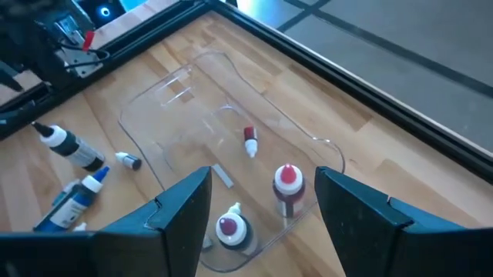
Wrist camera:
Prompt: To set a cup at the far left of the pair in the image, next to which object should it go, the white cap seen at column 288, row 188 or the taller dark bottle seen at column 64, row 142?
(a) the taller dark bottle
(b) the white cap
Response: a

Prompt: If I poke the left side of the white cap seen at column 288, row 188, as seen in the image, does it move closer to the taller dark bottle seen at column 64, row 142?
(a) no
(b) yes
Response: a

